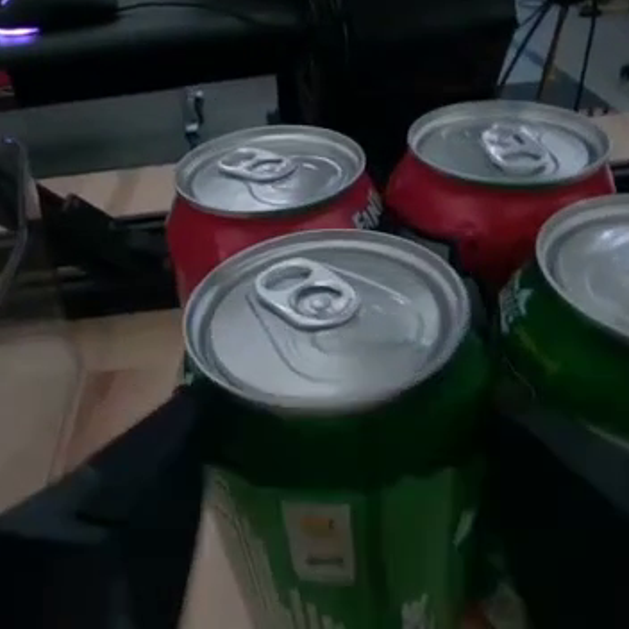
How far is the red cans at pixel <263, 192> from where the fingertips are?
Options: 95 millimetres | 61 millimetres | 147 millimetres
Answer: 61 millimetres
